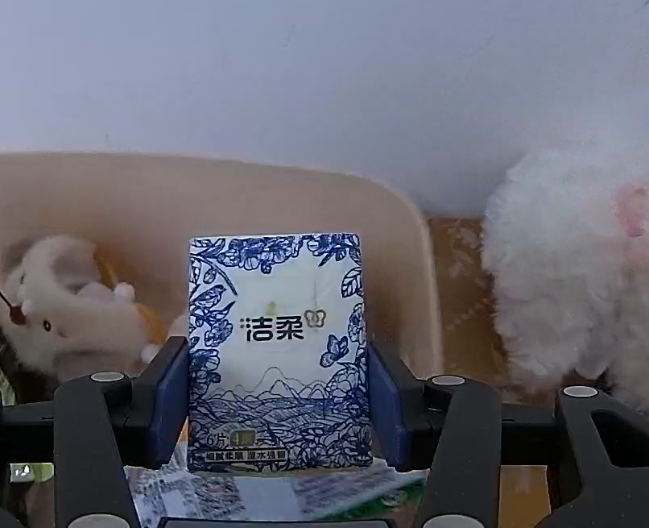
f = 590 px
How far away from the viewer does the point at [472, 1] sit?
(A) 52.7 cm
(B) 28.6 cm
(B)
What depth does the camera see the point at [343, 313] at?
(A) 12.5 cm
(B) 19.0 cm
(A)
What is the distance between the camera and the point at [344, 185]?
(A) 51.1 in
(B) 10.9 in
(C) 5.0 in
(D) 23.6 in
(B)
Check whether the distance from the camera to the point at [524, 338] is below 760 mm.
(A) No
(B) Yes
(B)
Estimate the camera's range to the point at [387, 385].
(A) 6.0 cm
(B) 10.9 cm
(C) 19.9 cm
(B)
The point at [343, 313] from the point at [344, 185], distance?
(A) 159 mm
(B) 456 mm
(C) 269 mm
(A)
